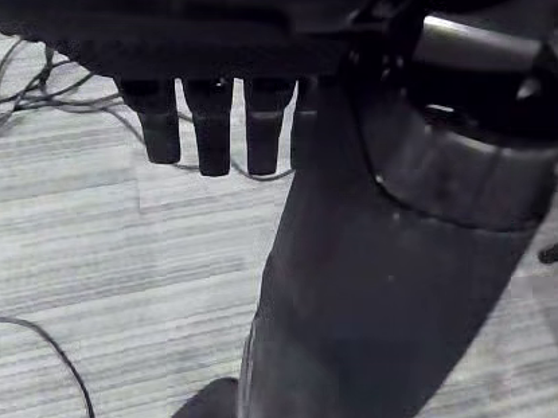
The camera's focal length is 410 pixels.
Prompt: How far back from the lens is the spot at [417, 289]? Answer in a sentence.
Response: The spot at [417, 289] sits 67 mm from the camera.

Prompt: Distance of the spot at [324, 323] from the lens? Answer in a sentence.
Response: The image puts the spot at [324, 323] at a depth of 77 mm.

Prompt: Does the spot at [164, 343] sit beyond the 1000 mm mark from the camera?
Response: no

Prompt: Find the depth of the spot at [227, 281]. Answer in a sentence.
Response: In camera coordinates, the spot at [227, 281] has a depth of 610 mm.

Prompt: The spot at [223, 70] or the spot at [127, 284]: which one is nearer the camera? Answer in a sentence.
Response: Comparing the spot at [223, 70] with the spot at [127, 284], the nearer to the camera is the spot at [223, 70].

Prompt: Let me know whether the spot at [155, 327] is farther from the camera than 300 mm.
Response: yes

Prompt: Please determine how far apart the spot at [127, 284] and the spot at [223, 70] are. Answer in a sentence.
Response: The 3D distance between the spot at [127, 284] and the spot at [223, 70] comes to 594 mm.

